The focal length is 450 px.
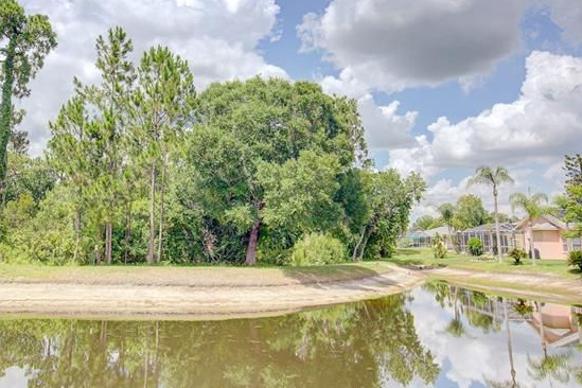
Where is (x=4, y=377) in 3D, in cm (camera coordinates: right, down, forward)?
(-700, 452, 1037)

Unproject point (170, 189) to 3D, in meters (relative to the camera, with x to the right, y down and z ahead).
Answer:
(-8.73, -0.34, 31.12)

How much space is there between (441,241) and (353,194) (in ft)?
151

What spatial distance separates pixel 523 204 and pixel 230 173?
41519 mm

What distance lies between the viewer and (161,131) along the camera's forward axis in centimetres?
2834

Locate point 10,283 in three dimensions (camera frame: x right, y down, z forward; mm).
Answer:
(-14636, 4756, 21620)

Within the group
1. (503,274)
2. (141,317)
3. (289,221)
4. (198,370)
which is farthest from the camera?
(503,274)

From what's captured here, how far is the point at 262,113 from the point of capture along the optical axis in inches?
1241

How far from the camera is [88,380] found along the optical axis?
10.9m

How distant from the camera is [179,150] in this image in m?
29.1

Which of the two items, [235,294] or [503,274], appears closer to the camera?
[235,294]

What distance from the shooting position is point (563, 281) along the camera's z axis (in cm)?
3693

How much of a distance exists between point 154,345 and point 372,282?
24.6m

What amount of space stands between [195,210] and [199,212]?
35 centimetres

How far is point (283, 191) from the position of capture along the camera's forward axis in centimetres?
2836

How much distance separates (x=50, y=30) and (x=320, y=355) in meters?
34.2

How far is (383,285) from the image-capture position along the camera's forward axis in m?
36.9

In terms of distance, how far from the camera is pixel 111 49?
27.6m

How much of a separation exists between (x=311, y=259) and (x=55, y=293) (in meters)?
18.5

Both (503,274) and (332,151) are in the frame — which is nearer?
(332,151)

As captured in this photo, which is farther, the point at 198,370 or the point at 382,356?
the point at 382,356

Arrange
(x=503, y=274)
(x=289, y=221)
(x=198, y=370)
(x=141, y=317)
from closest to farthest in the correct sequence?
1. (x=198, y=370)
2. (x=141, y=317)
3. (x=289, y=221)
4. (x=503, y=274)

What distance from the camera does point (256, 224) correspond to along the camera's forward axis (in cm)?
3206
